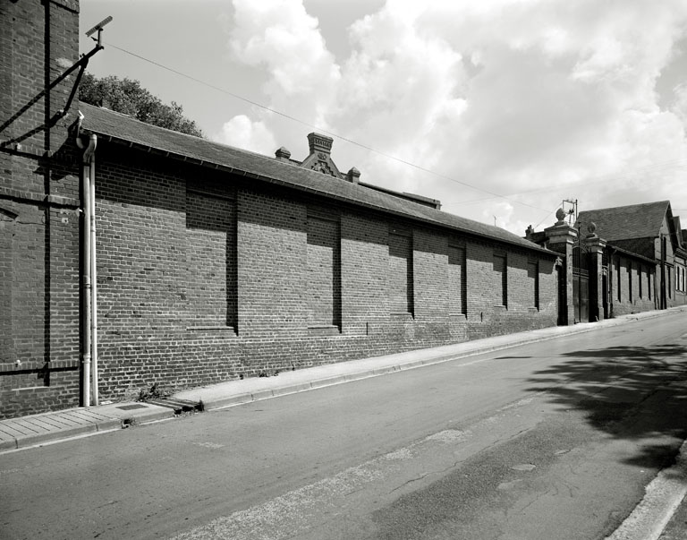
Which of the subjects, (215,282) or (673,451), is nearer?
(673,451)

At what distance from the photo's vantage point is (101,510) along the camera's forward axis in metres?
4.51

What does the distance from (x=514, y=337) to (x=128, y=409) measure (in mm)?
16573

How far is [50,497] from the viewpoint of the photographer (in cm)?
490

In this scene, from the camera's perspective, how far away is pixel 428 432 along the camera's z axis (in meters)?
6.77

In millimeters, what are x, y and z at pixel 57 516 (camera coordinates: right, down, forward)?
(-2438, 2098, 4430)

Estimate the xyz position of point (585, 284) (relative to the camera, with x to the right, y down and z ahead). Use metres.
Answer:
(14.55, 0.86, 31.22)

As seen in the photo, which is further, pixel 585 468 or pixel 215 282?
pixel 215 282

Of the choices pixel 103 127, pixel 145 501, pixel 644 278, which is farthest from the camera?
pixel 644 278

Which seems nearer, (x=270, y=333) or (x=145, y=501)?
(x=145, y=501)

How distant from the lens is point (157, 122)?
1236 inches

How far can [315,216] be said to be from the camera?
14484 millimetres

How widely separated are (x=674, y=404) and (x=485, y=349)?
9.49m

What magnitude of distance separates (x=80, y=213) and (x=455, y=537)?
841 centimetres

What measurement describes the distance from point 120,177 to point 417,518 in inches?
340

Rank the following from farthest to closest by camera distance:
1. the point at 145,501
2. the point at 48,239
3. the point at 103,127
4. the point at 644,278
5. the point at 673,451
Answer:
the point at 644,278 → the point at 103,127 → the point at 48,239 → the point at 673,451 → the point at 145,501

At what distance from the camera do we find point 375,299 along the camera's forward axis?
16.2m

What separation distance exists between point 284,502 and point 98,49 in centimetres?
784

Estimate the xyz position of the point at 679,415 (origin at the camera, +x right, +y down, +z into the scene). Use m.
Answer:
(4.80, 2.07, 7.41)

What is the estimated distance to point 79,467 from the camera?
5863 mm

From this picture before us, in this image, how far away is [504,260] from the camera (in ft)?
76.9

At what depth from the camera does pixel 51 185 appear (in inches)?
359

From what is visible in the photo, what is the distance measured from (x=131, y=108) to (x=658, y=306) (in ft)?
148
